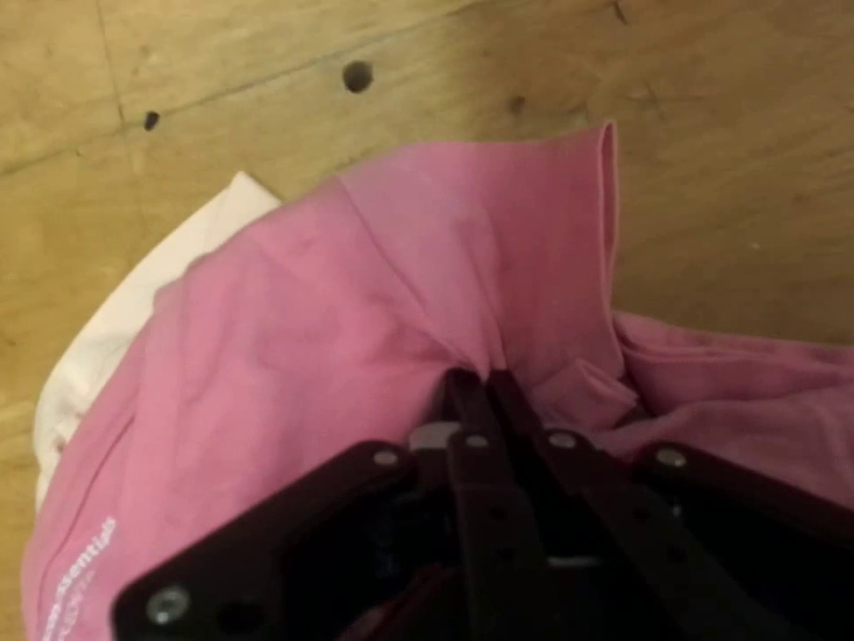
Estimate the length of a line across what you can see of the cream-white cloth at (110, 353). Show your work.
Actual size ≈ 11.1 cm
Endpoints: (35, 450), (250, 177)
Size in the image = sqrt((250 - 35)^2 + (450 - 177)^2) = 347 px
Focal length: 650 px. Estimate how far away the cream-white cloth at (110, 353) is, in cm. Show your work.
Distance = focal length * actual size / size in the image = 650 * 11.1 / 347 = 20.8 cm
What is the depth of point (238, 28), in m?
0.209
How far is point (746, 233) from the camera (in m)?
0.173
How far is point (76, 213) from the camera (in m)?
0.218
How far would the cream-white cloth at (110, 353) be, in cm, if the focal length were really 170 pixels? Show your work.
Distance = focal length * actual size / size in the image = 170 * 11.1 / 347 = 5.4 cm
